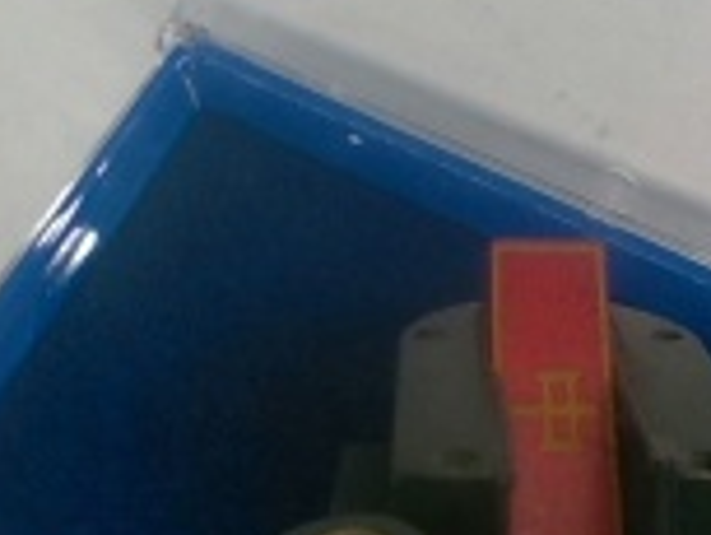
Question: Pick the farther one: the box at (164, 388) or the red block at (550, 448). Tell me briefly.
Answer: That's the box.

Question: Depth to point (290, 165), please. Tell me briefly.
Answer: About 14.3 centimetres from the camera.

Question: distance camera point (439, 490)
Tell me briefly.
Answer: Looks like 7.6 centimetres.

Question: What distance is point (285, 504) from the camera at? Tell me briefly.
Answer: It's 12.2 centimetres away.

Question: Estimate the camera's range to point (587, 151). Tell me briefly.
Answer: I'd estimate 15.7 centimetres.

